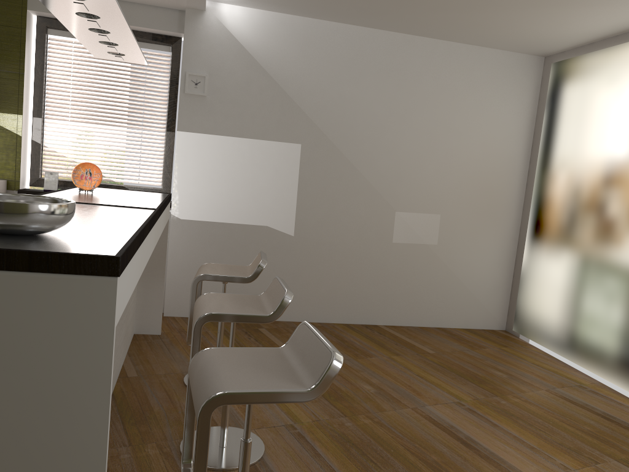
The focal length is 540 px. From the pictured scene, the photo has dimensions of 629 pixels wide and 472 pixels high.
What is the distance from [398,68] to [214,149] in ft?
6.07

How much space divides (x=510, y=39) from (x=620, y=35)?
0.86 metres

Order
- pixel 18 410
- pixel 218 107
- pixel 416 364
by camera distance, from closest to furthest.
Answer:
pixel 18 410 → pixel 416 364 → pixel 218 107

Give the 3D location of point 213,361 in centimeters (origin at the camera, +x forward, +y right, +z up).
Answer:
(183, -34, -42)

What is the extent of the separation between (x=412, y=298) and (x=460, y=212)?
3.16 ft

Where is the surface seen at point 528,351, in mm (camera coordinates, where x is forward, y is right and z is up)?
(4936, 1940, -1049)

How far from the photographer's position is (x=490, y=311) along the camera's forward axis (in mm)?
5568

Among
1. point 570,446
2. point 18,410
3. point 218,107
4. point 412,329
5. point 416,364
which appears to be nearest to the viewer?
point 18,410

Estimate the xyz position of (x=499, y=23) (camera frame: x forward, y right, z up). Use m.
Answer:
(4.40, 1.49, 1.72)

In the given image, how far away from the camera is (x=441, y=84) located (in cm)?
514

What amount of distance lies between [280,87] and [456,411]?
304 cm

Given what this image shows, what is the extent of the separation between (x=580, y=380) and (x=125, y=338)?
3.45 metres

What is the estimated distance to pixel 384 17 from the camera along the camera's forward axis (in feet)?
15.0

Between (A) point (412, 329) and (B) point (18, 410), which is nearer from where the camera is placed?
(B) point (18, 410)

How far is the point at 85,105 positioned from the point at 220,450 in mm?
3436

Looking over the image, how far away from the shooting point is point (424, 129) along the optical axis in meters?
5.16

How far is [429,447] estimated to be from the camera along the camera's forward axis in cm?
294

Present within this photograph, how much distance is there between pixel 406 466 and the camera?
2.72m

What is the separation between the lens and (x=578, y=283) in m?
4.60

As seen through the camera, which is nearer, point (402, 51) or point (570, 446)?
point (570, 446)

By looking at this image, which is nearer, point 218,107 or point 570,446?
point 570,446

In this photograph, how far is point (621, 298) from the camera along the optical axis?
4130 millimetres

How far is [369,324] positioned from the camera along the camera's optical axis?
530 cm
